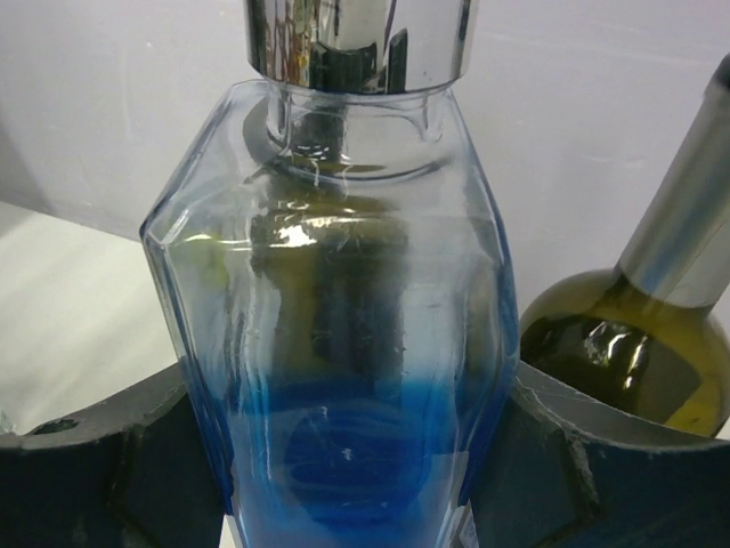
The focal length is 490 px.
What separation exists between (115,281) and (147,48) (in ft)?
0.692

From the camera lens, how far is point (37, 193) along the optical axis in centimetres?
54.1

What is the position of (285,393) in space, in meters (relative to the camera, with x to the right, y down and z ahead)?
(-0.014, 0.021, 0.088)

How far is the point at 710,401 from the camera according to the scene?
15.6 centimetres

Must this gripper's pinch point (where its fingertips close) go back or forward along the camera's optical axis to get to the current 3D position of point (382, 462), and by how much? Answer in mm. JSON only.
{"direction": "back", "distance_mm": 55}

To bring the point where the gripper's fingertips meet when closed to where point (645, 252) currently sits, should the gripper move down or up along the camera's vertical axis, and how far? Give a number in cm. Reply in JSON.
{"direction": "up", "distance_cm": 2.4}

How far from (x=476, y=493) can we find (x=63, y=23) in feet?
1.521

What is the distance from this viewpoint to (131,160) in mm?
461

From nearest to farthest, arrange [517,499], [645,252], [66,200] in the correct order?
[517,499] < [645,252] < [66,200]

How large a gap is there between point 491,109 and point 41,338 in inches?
15.69

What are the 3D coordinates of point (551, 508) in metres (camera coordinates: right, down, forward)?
(0.027, 0.034, 0.072)

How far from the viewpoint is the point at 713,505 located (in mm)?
45

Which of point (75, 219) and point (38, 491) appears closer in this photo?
point (38, 491)

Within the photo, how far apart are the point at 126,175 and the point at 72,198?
0.322ft

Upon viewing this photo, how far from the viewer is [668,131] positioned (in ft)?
0.956

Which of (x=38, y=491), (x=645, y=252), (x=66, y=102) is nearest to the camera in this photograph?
(x=38, y=491)

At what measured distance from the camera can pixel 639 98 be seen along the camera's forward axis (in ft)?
0.939

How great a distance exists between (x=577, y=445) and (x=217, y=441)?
6.6 cm

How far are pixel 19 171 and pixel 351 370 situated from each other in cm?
59.3

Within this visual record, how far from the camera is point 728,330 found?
1.169ft

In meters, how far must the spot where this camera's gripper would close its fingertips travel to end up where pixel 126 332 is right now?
0.335

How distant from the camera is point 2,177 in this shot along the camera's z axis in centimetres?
54.5

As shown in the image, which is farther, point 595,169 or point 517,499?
point 595,169

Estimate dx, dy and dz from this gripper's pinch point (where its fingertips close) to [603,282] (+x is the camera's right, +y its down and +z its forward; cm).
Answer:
(8.7, -1.4, 2.1)

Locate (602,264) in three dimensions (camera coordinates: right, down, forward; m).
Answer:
(0.172, -0.007, 0.359)

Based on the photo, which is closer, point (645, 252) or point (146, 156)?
point (645, 252)

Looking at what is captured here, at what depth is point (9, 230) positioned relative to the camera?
1.675ft
